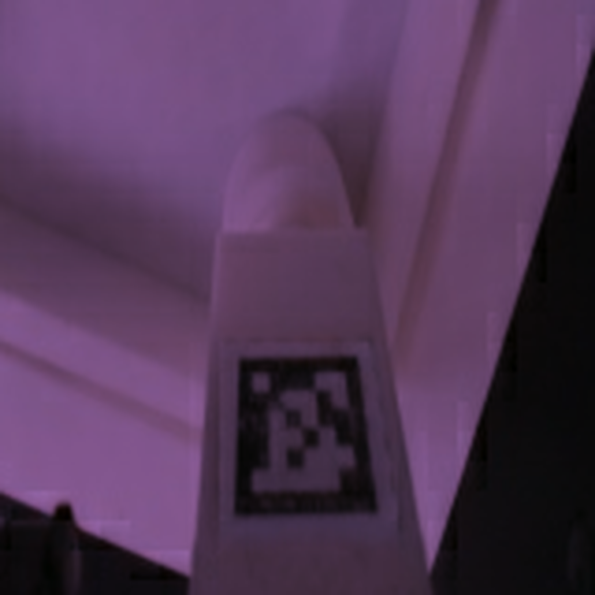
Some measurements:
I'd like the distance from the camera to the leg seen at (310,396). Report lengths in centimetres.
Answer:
I'd say 9.6 cm.
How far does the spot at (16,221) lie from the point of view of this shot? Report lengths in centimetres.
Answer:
The depth is 14.7 cm.
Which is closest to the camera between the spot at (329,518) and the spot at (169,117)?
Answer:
The nearer one is the spot at (329,518).
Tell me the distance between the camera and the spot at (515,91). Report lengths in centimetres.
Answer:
I'd say 12.5 cm.
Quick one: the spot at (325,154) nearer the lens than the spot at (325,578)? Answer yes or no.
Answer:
no
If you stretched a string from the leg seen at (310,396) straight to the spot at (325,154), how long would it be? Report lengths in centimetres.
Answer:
Roughly 5.6 cm in a straight line.
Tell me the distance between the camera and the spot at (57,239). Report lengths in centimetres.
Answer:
Roughly 14.9 cm.
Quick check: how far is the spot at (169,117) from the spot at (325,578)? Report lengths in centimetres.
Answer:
~9.0 cm
